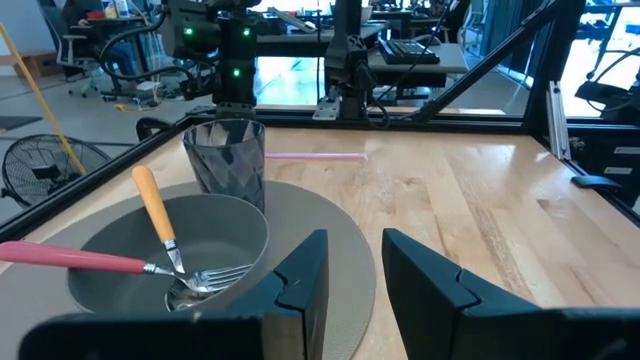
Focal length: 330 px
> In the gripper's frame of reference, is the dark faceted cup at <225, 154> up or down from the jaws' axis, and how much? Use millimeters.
Down by 34 millimeters.
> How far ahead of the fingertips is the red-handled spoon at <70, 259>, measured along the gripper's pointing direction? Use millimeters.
122 millimeters.
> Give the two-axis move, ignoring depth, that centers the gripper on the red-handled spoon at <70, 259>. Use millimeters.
Left by 210 millimeters and down by 87 millimeters.
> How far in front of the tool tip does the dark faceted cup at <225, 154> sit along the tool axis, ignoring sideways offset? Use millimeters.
245 millimeters.
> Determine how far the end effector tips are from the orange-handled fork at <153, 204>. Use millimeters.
289 millimeters.
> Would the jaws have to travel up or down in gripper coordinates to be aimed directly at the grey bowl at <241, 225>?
Down.
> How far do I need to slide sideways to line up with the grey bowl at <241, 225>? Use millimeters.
Left by 99 millimeters.
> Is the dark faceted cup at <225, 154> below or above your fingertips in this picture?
Above.
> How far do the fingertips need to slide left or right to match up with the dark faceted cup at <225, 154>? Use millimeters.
Left by 116 millimeters.
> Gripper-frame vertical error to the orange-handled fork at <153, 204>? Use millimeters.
Down by 77 millimeters.
